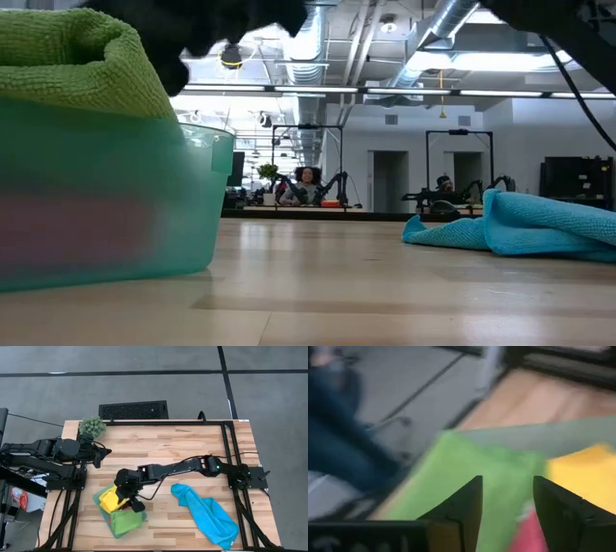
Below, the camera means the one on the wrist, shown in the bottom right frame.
How far forward, along the gripper's axis, is the pink towel at (527, 535) from the tips of the jaws in millimetres? Roughly is fine.
58
by how far is the pink towel at (527, 535) above or below the gripper axis in the wrist cam image
I need it in millimetres. Roughly is fine.
100 down
What is the lateral distance, with direction, from the gripper tips to the pink towel at (527, 535) in millimetres? Roughly is fine.
29 right
